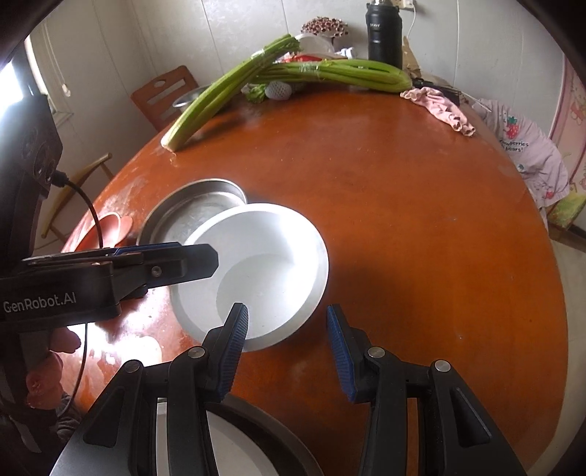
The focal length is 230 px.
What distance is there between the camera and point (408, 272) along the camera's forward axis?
175 millimetres

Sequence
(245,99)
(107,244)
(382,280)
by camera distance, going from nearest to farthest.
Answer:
(382,280) → (107,244) → (245,99)

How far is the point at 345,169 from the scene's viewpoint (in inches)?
10.23

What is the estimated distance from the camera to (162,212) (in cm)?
25.0

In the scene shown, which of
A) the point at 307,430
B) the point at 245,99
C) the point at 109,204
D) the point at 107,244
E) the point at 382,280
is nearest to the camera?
the point at 307,430

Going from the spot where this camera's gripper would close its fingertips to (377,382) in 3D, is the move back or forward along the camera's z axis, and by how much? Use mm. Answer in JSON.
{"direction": "back", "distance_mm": 67}

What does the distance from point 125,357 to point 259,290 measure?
0.164 metres

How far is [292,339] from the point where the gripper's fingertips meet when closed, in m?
0.044

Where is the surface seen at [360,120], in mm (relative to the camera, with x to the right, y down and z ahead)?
(125, -228, 333)

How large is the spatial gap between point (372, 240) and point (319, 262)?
0.091m

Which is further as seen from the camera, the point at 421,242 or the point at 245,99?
the point at 245,99

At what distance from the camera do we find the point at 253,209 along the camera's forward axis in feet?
0.542

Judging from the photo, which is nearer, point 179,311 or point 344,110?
point 179,311

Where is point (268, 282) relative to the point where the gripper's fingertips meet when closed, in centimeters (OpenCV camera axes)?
(-1.6, -1.4, 3.2)

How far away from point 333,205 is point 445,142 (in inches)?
10.14

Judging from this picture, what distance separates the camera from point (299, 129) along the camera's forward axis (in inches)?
13.28

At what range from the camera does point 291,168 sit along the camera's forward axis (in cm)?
27.5

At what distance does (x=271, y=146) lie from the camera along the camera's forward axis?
31.6 centimetres

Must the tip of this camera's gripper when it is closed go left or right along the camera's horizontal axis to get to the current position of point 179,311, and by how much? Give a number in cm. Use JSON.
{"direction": "left", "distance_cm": 7.0}

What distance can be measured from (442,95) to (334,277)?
469mm

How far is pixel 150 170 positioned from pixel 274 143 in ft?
0.822

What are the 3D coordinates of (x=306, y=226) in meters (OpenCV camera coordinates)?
(0.011, -0.016, 0.147)

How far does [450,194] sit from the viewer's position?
0.215m

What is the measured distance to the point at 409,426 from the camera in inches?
4.21

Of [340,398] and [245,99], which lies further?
[245,99]

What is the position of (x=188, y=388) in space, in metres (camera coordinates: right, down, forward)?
(-0.032, 0.043, 0.056)

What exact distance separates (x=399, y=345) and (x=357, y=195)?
158mm
